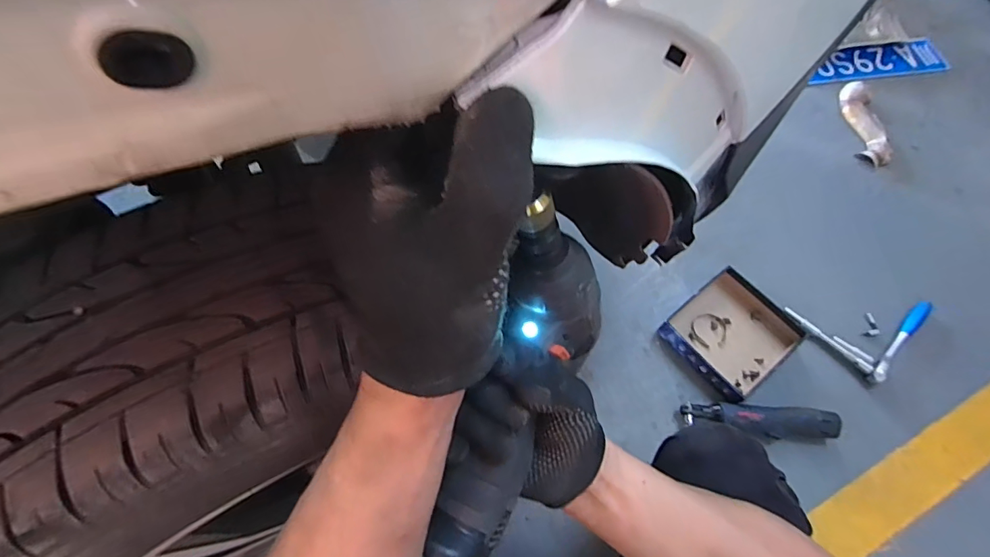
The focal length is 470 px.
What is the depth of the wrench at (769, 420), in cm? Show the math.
Opposite edges: (679, 414), (841, 425)
Actual span parallel to the image plane ≈ 30.9 cm
Span in the image = √((841 − 679)² + (425 − 414)²) = 162 px
Depth = focal length × actual span ÷ span in the image = 470 × 30.9 ÷ 162 = 89.6 cm
